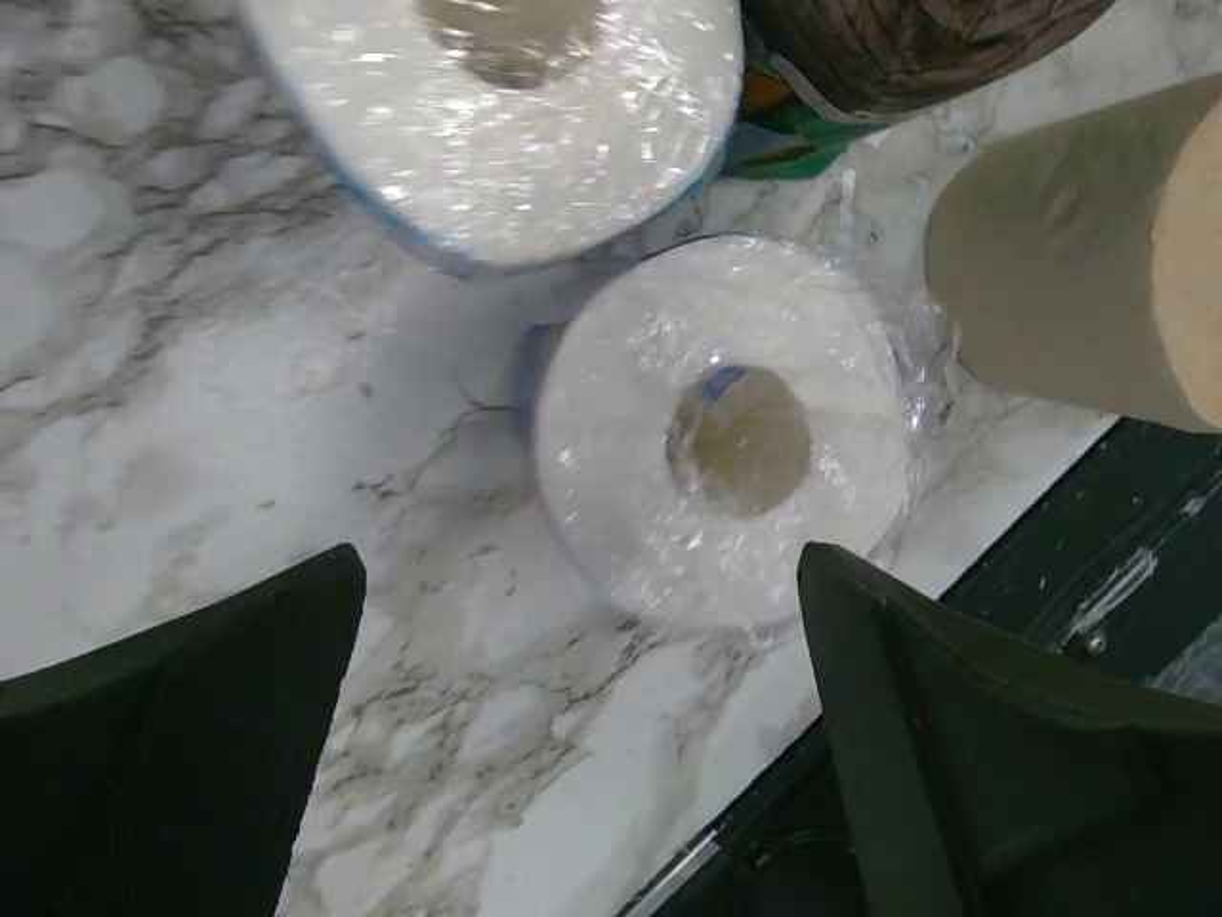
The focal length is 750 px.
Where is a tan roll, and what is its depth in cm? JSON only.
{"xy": [1075, 239], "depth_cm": 22.9}
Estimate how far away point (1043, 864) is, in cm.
6.8
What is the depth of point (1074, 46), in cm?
29.8
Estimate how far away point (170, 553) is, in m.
0.269
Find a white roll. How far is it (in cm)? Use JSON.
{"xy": [718, 409], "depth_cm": 19.0}
